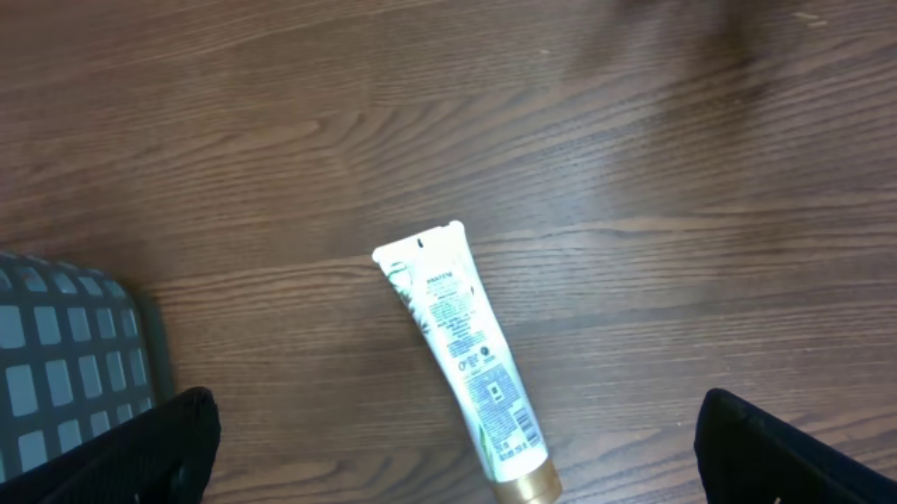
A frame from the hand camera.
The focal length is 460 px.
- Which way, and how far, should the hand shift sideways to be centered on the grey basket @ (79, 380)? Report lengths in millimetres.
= left 229
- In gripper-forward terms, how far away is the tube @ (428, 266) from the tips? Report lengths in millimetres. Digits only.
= 234
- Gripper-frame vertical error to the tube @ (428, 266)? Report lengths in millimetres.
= down 88
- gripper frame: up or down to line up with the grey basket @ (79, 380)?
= down
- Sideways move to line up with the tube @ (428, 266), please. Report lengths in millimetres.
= left 18
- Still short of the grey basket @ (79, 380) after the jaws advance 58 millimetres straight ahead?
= Yes
